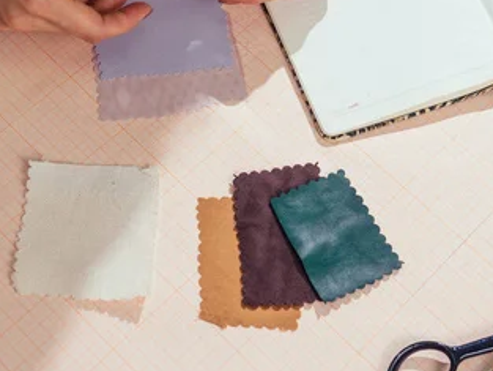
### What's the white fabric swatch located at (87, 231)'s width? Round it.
12 cm

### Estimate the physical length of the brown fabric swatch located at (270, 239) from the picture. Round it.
9 cm

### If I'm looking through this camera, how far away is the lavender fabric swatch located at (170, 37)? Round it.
86 cm

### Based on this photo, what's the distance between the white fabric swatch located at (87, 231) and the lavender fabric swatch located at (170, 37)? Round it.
16 cm

